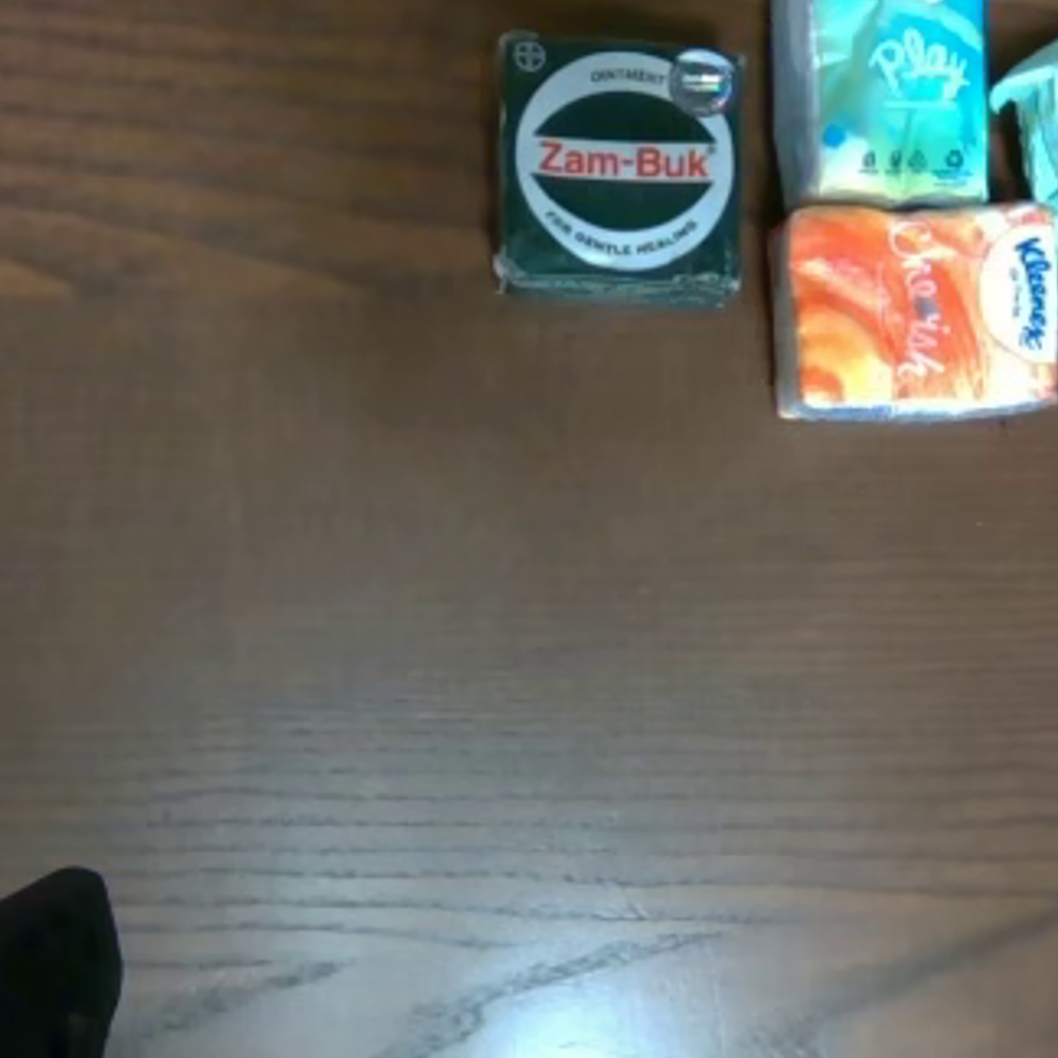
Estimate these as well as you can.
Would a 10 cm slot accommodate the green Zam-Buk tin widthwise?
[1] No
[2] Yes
2
